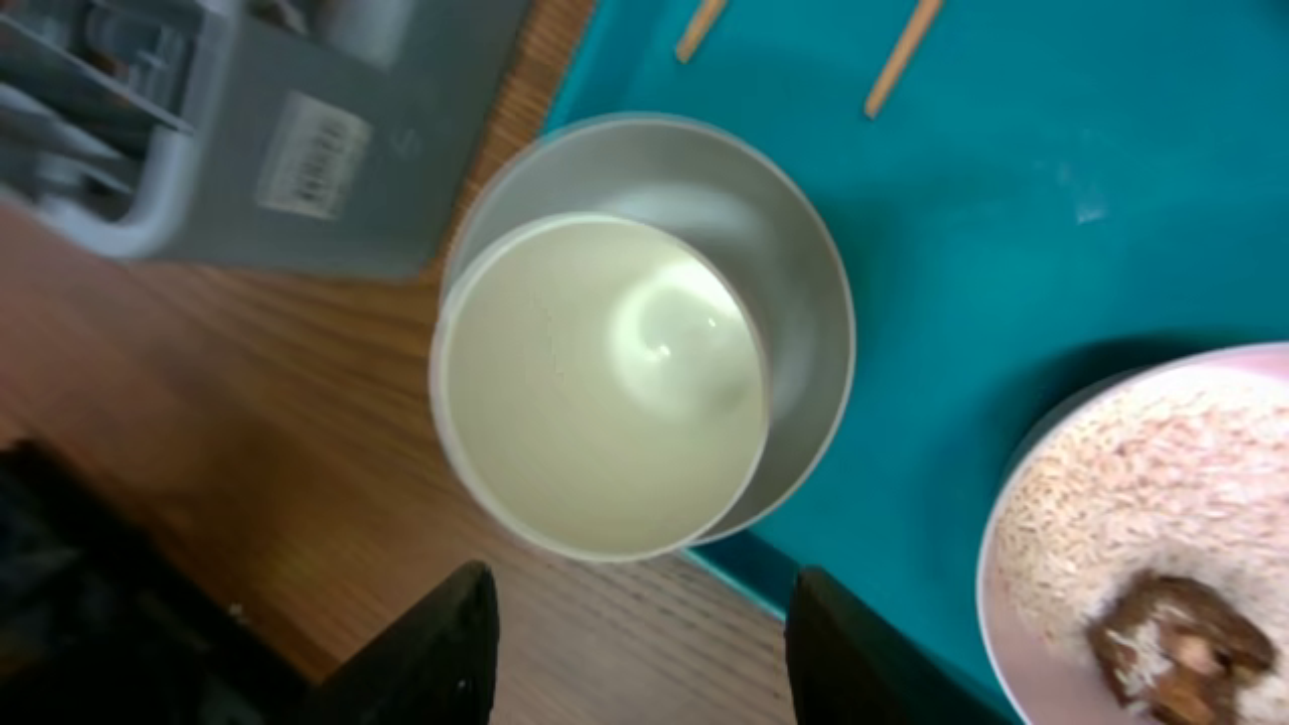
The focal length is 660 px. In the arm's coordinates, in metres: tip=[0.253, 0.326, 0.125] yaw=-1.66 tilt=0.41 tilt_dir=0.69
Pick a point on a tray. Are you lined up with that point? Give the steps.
Tray: at (1054, 200)
Where the gripper would land: (754, 411)
Error right in the picture: about 0.083 m
Error up in the picture: about 0.068 m
Picture right, in the arm's axes = (cos(yaw), sin(yaw)) = (cos(-1.66), sin(-1.66)) = (-0.089, -0.996)
Picture up, in the arm's axes = (-sin(yaw), cos(yaw)) = (0.996, -0.089)
Move = error right * picture right + error up * picture up = 0.083 * (-0.089, -0.996) + 0.068 * (0.996, -0.089) = (0.060, -0.089) m
Target = tip + move = (0.253, 0.326) + (0.060, -0.089) = (0.313, 0.237) m
Distance to move = sqrt(0.060^2 + (-0.089)^2) = 0.107 m
Lined up (within 0.02 m)? 0.107 >= 0.02, so no
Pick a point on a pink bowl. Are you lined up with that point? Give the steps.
Pink bowl: at (1062, 683)
Where the gripper would land: (754, 411)
Error right in the picture: about 0.090 m
Error up in the picture: about -0.066 m
Picture right, in the arm's axes = (cos(yaw), sin(yaw)) = (cos(-1.66), sin(-1.66)) = (-0.089, -0.996)
Picture up, in the arm's axes = (-sin(yaw), cos(yaw)) = (0.996, -0.089)
Move = error right * picture right + error up * picture up = 0.090 * (-0.089, -0.996) + (-0.066) * (0.996, -0.089) = (-0.074, -0.084) m
Target = tip + move = (0.253, 0.326) + (-0.074, -0.084) = (0.179, 0.242) m
Distance to move = sqrt((-0.074)^2 + (-0.084)^2) = 0.112 m
Lined up (within 0.02 m)? 0.112 >= 0.02, so no
